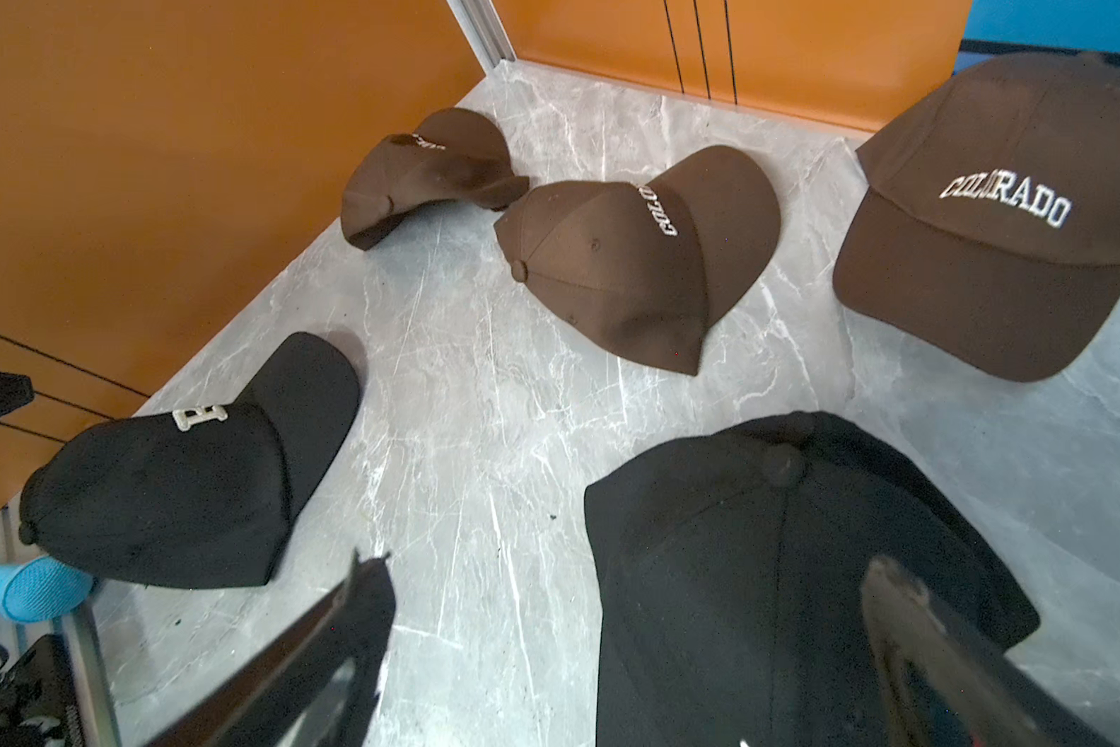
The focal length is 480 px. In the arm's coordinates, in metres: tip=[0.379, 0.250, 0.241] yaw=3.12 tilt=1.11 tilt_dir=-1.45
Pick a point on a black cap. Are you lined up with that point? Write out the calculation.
Black cap: pixel (167, 501)
Where the gripper would land if lowered straight down: (734, 651)
Offset right in the picture ~ -0.404 m
Offset up in the picture ~ 0.085 m
Picture right, in the arm's axes = (cos(yaw), sin(yaw)) = (cos(3.12), sin(3.12)) = (-1.000, 0.022)
Picture up, in the arm's axes = (-sin(yaw), cos(yaw)) = (-0.022, -1.000)
Move = offset right * picture right + offset up * picture up = -0.404 * (-1.000, 0.022) + 0.085 * (-0.022, -1.000) = (0.402, -0.094) m
New position = tip + move = (0.379, 0.250) + (0.402, -0.094) = (0.781, 0.156) m
Distance to move = sqrt(0.402**2 + (-0.094)**2) = 0.413 m
Lined up (within 0.02 m)? 0.413 >= 0.02, so no
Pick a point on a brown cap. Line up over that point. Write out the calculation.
Brown cap: pixel (1048, 173)
Where the gripper would land if lowered straight down: (734, 651)
Offset right in the picture ~ 0.221 m
Offset up in the picture ~ 0.219 m
Picture right, in the arm's axes = (cos(yaw), sin(yaw)) = (cos(3.12), sin(3.12)) = (-1.000, 0.022)
Picture up, in the arm's axes = (-sin(yaw), cos(yaw)) = (-0.022, -1.000)
Move = offset right * picture right + offset up * picture up = 0.221 * (-1.000, 0.022) + 0.219 * (-0.022, -1.000) = (-0.226, -0.214) m
New position = tip + move = (0.379, 0.250) + (-0.226, -0.214) = (0.153, 0.036) m
Distance to move = sqrt((-0.226)**2 + (-0.214)**2) = 0.311 m
Lined up before the move (within 0.02 m)? 0.311 >= 0.02, so no
